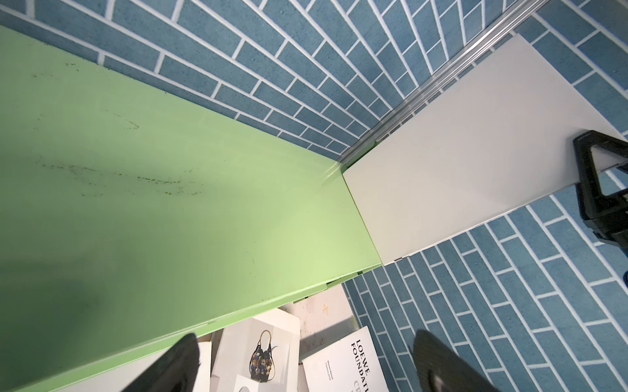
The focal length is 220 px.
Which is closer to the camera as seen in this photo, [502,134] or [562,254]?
[502,134]

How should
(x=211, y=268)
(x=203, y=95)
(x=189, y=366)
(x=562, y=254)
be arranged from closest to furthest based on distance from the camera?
(x=189, y=366), (x=211, y=268), (x=203, y=95), (x=562, y=254)

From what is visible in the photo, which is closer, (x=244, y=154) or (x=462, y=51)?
(x=244, y=154)

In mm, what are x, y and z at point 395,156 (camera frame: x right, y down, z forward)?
(144, -85, 351)

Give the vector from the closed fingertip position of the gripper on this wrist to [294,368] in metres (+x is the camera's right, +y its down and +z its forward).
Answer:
(-0.020, 0.231, 0.337)

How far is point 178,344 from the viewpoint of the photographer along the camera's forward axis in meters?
0.09

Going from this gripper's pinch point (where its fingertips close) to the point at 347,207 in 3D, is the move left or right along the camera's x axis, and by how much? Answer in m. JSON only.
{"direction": "right", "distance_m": 0.070}

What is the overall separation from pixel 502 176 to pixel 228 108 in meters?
0.47

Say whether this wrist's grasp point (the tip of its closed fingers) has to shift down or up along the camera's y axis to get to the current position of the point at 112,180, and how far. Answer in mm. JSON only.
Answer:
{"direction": "up", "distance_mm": 72}

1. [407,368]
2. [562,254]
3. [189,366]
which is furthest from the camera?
[407,368]

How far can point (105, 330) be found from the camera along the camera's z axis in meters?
0.11

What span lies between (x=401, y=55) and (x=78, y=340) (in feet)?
2.12

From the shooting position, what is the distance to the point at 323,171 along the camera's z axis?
367mm

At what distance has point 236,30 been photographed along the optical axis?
1.113ft

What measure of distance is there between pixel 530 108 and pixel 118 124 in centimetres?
41.5

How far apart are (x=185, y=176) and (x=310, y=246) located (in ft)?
0.47

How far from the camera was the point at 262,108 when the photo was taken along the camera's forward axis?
1.588ft

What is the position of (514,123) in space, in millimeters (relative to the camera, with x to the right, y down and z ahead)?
(251, -102, 264)

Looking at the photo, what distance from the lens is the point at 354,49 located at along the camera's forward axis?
442 mm

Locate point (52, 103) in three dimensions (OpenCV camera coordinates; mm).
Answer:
(-162, -67, 141)

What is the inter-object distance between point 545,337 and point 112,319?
0.75m

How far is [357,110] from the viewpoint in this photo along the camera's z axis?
60.4 cm

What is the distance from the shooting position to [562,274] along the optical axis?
1.528 feet

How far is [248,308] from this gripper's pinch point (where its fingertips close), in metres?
0.09

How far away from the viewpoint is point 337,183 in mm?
386

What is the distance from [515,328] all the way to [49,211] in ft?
2.56

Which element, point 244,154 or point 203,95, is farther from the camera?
point 203,95
